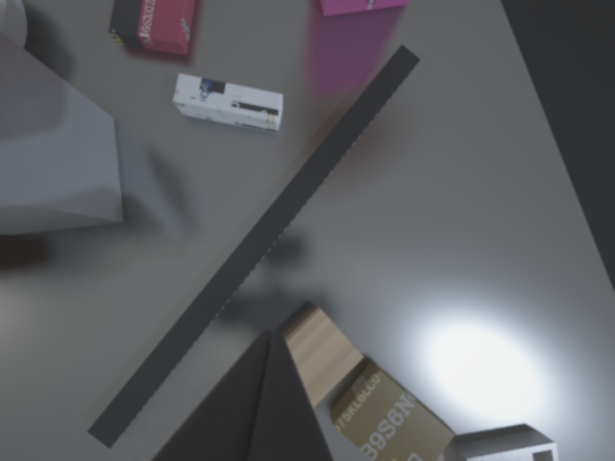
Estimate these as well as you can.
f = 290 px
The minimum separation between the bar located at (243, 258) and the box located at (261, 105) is 2 cm.
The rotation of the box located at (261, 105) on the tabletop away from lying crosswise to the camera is 10 deg.
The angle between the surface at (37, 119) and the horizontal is 90 deg.
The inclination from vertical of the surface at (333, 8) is 0 deg.
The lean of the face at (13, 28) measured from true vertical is 8 deg.
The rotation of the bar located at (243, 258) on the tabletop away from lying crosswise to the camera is 52 deg.
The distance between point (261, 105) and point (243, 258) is 8 cm.
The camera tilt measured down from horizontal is 84 deg.
